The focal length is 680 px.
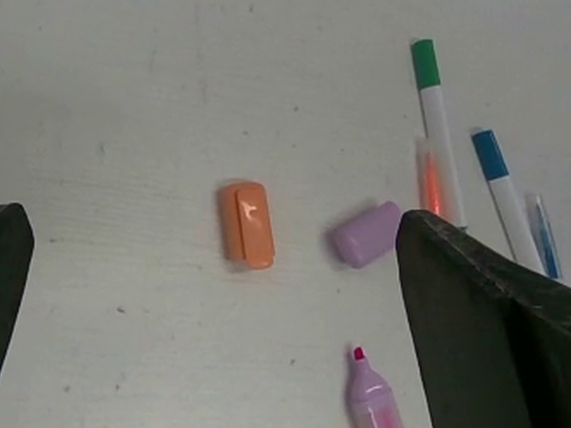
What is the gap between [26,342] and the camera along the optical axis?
31.2cm

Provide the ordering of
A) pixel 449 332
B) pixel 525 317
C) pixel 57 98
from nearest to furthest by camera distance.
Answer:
pixel 525 317
pixel 449 332
pixel 57 98

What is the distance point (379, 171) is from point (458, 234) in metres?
0.28

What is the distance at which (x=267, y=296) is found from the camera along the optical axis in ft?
1.19

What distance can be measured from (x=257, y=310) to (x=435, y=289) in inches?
9.43

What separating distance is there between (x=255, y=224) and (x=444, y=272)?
0.23 meters

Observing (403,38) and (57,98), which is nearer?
(57,98)

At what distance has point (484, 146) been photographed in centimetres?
42.7

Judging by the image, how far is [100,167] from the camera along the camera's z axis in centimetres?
33.5

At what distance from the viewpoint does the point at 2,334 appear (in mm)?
135

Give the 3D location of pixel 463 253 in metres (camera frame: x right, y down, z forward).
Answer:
(0.029, 0.006, 0.116)

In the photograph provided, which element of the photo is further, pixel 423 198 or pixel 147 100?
pixel 423 198

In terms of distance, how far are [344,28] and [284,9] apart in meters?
0.04

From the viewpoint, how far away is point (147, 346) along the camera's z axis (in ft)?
1.09

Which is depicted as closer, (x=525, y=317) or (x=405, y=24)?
(x=525, y=317)

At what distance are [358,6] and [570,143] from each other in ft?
0.56

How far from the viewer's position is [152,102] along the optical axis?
1.145ft

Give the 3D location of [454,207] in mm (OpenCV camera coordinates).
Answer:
(100, -5, 413)

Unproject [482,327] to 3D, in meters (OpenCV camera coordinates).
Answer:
(0.029, 0.016, 0.103)

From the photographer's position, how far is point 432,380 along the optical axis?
0.13 m

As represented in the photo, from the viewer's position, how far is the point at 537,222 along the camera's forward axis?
0.44m

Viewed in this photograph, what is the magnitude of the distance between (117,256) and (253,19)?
15.4 cm

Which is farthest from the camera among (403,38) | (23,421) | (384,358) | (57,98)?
(403,38)
